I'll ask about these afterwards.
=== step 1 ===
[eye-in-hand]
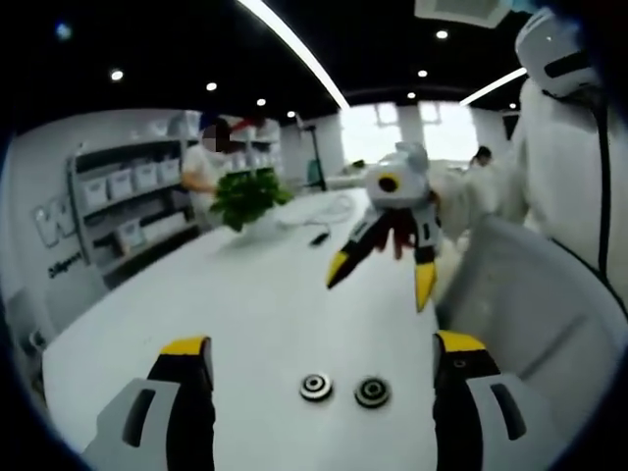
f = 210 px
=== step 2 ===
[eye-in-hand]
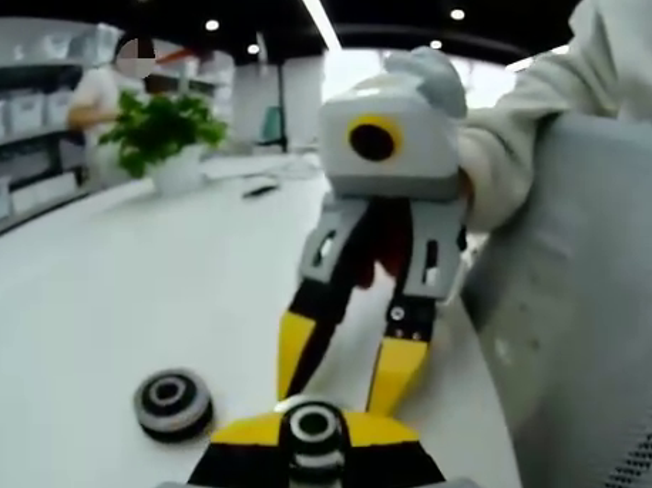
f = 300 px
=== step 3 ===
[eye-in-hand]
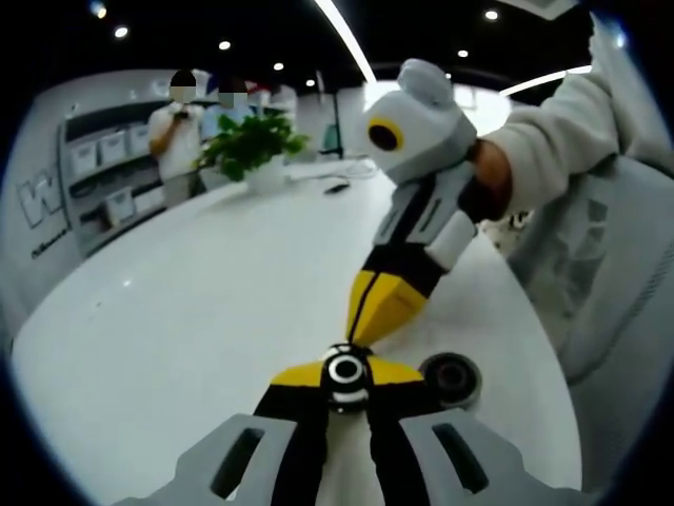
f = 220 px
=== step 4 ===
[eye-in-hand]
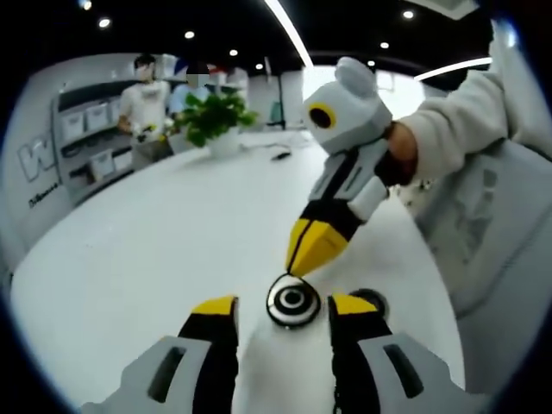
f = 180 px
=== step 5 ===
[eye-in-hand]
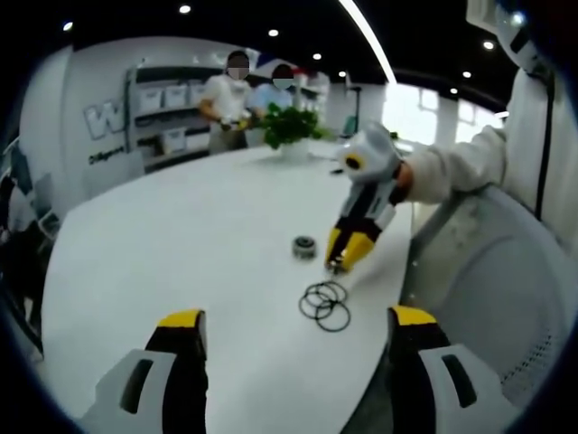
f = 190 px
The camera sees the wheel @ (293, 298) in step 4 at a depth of 13.5 cm.
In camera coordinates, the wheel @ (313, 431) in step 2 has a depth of 11.1 cm.
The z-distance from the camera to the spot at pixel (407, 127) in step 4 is 13.9 cm.
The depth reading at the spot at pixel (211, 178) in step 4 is 49.9 cm.
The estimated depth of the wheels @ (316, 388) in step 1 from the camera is 21.2 cm.
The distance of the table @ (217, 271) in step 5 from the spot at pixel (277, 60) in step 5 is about 431.6 cm.
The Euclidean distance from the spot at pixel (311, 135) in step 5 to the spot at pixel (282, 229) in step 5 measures 67.1 cm.
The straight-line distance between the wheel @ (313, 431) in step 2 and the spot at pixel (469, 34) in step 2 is 513.2 cm.
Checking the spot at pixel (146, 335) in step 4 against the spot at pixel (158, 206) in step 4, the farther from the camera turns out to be the spot at pixel (158, 206) in step 4.
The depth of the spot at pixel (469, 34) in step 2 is 339.2 cm.
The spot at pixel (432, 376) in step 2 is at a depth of 16.2 cm.
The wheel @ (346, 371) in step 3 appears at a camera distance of 11.6 cm.
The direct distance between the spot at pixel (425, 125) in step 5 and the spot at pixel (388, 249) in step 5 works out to 512.4 cm.
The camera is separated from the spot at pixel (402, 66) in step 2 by 14.6 cm.
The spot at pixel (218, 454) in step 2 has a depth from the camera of 6.5 cm.
